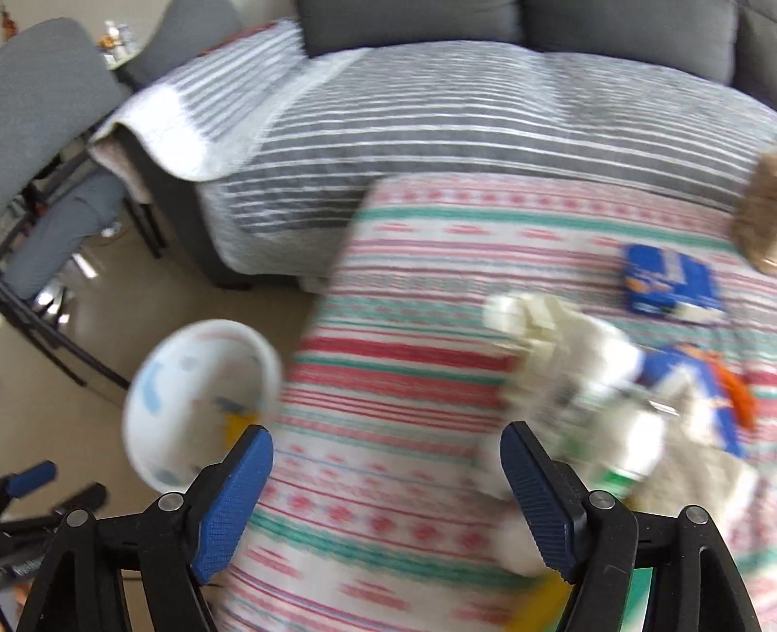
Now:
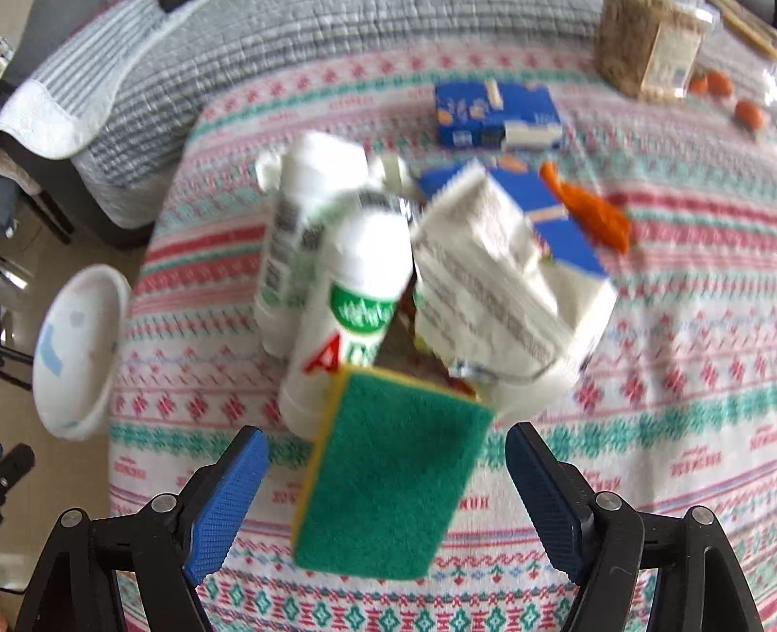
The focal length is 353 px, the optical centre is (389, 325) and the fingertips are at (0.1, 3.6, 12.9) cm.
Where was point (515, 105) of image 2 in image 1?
[689, 283]
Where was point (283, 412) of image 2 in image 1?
[504, 551]
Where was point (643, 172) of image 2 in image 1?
[766, 350]
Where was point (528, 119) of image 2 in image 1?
[699, 299]
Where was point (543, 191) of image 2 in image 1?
[711, 378]
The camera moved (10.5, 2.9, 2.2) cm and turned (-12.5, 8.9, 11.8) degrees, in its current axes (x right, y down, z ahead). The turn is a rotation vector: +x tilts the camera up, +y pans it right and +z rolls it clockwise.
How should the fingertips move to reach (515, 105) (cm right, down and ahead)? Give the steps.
In image 1: (689, 283)
Lens distortion: too large to triangulate
Estimated depth ≈ 21.0 cm
Right of the camera ≈ 9.2 cm
Down from the camera ≈ -16.1 cm
Offset = (right, down, depth) - fingertips = (9.2, -16.1, 21.0) - (0.1, 3.6, 12.9) = (9.1, -19.7, 8.1) cm
Between the fingers? no
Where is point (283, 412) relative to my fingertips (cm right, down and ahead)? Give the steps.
In image 1: (504, 551)
Lens distortion: too large to triangulate
Estimated depth ≈ 15.0 cm
Right of the camera ≈ -4.8 cm
Down from the camera ≈ 3.9 cm
Offset = (right, down, depth) - fingertips = (-4.8, 3.9, 15.0) - (0.1, 3.6, 12.9) = (-4.9, 0.3, 2.1) cm
Between the fingers? no
